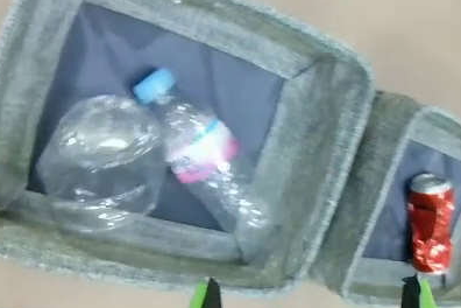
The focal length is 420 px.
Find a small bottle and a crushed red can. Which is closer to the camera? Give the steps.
Small bottle: at (204, 159), depth ≈ 32.8 cm
Crushed red can: at (431, 205), depth ≈ 48.9 cm
Depths: 32.8 < 48.9
Closer to the camera: small bottle
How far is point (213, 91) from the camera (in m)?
0.37
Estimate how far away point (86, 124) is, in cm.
30.7
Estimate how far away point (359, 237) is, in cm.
40.1
